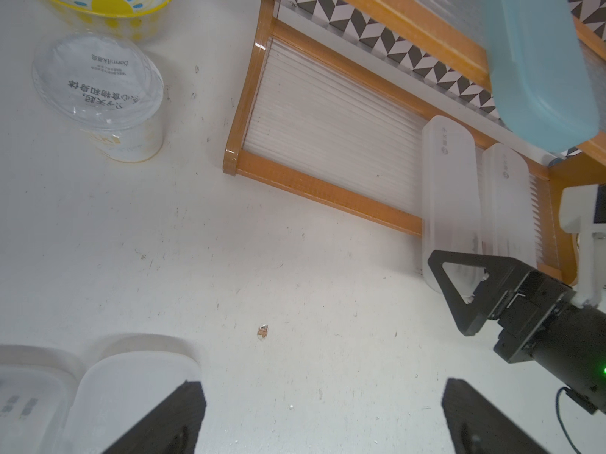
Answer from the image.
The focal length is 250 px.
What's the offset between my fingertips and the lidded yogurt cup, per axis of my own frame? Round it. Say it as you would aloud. Left: six inches, up: four inches, forward: five inches
